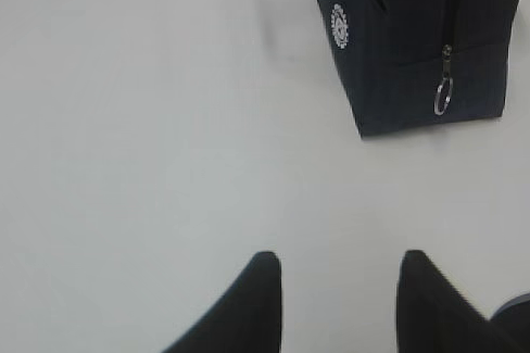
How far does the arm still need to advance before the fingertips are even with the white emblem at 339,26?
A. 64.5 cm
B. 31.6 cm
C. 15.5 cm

B. 31.6 cm

